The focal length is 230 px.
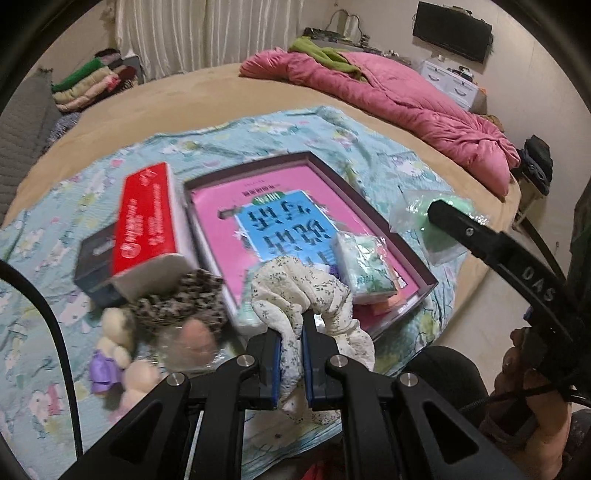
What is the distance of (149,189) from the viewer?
8.42 inches

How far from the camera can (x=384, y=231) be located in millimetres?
293

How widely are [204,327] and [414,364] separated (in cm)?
23.5

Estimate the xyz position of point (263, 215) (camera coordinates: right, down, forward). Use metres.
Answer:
(-0.042, -0.059, 0.307)

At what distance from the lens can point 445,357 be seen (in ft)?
0.70

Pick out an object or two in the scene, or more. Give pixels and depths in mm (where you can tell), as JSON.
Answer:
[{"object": "floral scrunchie", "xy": [307, 295], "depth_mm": 115}, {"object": "cartoon-print cloth", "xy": [55, 229]}, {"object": "tray", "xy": [425, 275], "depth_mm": 252}]

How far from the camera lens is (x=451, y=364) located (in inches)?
7.99

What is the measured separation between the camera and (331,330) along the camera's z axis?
116 millimetres

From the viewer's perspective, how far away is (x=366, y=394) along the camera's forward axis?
0.199 ft

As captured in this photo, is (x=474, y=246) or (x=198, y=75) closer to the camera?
(x=474, y=246)

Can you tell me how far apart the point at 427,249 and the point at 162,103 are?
969 millimetres

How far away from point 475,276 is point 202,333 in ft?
1.38

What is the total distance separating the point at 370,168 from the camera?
404 millimetres

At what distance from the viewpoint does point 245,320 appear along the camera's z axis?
0.583ft

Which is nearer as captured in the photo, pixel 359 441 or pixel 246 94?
pixel 359 441

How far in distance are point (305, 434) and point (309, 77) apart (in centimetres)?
107.7

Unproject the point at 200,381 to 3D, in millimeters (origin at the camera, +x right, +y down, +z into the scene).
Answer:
(-34, 45, 70)

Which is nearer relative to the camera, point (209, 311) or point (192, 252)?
point (209, 311)
